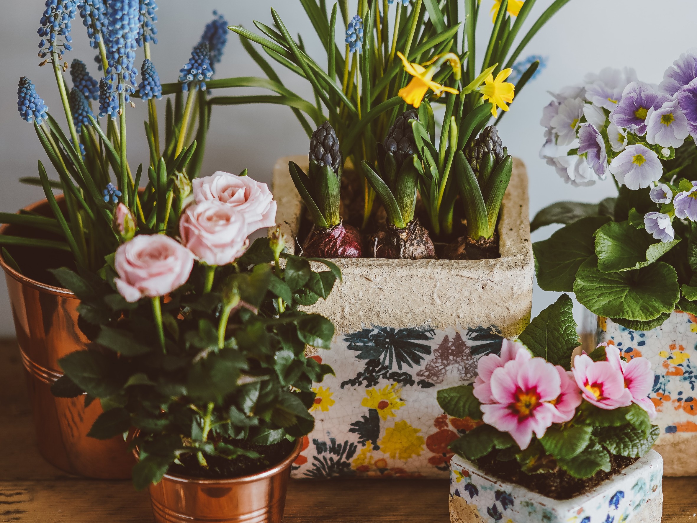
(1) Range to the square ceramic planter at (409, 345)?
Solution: 79.2 cm
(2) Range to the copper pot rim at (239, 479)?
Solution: 71.9 cm
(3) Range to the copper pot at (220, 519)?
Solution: 73.2 cm
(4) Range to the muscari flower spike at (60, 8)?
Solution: 75.4 cm
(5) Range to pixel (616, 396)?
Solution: 72.7 cm
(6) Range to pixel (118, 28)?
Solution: 76.0 cm
